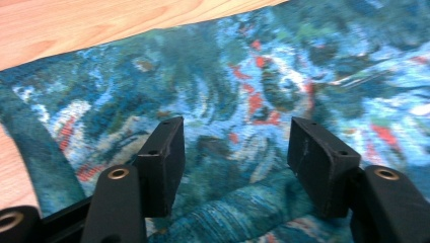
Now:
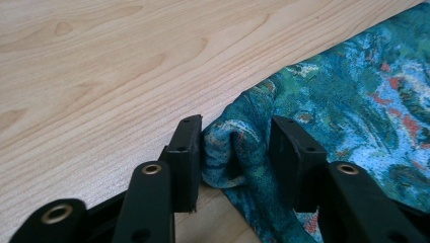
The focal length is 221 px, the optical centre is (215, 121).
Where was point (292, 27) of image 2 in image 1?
out of view
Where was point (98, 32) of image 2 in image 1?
out of view
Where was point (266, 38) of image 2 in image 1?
out of view
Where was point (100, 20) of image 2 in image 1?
out of view
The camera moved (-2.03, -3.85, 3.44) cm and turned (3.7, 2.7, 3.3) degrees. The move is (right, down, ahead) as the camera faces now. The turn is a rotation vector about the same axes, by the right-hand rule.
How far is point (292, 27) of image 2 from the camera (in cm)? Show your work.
Same point in image 1: out of view, so can't triangulate
Depth by eye ≈ 17.5 cm
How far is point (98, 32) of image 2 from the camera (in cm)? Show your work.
Same point in image 1: out of view, so can't triangulate
Depth by eye ≈ 15.1 cm
